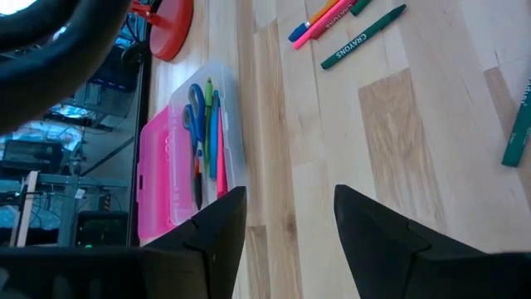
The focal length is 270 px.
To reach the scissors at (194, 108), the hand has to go left.
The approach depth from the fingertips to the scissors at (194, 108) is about thirty-one centimetres.
